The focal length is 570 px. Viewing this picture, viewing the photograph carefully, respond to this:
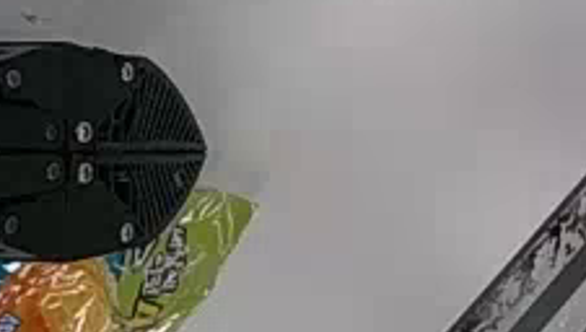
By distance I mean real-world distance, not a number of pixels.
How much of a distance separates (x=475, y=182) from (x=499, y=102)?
0.061 metres

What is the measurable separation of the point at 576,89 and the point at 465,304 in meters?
0.195

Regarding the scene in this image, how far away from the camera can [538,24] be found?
0.336 metres

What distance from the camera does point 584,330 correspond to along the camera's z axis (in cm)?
305.1

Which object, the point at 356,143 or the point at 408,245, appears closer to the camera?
the point at 356,143

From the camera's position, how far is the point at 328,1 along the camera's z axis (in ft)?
0.822

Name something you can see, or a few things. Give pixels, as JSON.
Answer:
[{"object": "green bag", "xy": [164, 286]}]

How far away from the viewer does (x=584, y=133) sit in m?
0.430

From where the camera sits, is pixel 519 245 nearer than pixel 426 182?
No

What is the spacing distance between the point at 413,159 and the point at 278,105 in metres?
0.108

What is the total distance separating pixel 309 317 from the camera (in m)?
0.353

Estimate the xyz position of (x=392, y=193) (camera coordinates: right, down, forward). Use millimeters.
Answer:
(61, 17, 339)

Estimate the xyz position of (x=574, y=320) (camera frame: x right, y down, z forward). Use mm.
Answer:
(1516, 838, 2879)

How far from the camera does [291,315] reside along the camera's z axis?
0.342 meters

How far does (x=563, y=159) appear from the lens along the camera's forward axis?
1.412 ft

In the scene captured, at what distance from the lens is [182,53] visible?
0.228 m

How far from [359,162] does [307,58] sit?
76 mm
